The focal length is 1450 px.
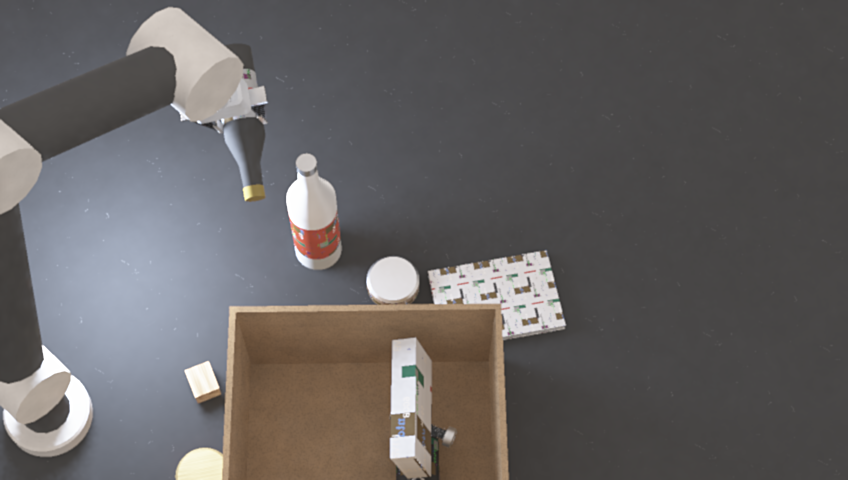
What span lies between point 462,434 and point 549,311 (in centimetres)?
25.0

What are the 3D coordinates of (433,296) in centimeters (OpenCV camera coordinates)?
(1.6, 9.3, 237.6)

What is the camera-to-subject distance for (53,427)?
87.67 inches

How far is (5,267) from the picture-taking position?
180.7 centimetres

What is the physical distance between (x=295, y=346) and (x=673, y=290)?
631mm

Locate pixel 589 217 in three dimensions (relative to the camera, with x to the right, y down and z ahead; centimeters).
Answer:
(27.9, -3.8, 244.0)

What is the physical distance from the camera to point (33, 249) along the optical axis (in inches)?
94.89

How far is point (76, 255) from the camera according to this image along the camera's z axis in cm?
240.6

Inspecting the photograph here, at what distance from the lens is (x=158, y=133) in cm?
250.7

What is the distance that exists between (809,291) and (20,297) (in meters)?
1.264

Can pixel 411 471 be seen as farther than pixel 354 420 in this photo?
No

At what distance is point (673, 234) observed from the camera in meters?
2.427

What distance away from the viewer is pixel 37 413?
210.7 centimetres

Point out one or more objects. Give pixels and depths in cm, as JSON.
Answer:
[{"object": "bottle", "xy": [314, 216], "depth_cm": 222.5}, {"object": "block", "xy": [203, 382], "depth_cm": 228.0}]

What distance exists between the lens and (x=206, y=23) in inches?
102.57

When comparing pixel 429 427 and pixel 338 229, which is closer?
pixel 429 427

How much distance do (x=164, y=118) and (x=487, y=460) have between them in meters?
0.826

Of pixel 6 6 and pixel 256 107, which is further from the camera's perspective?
pixel 6 6
